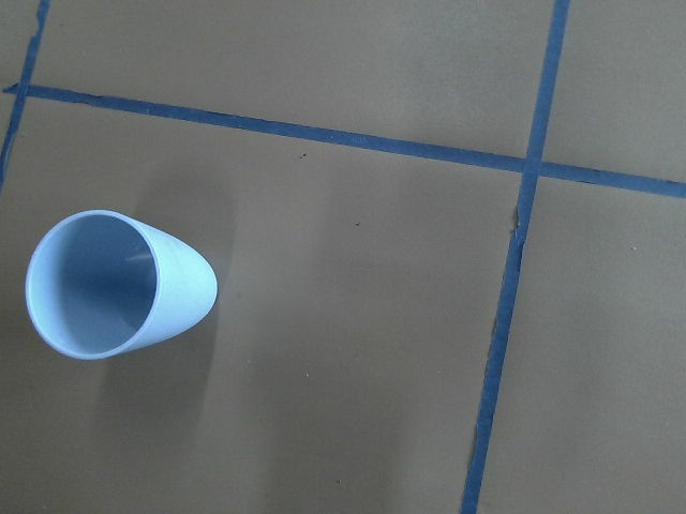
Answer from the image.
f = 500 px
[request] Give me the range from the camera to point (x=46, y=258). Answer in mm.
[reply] Around 273 millimetres
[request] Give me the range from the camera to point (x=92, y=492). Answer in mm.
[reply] Around 358 millimetres
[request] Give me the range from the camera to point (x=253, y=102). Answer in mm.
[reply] Around 369 millimetres
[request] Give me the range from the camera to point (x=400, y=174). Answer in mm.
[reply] Around 348 millimetres
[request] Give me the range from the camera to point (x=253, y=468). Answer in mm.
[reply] Around 344 millimetres
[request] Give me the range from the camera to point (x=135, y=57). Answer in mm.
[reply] Around 386 millimetres
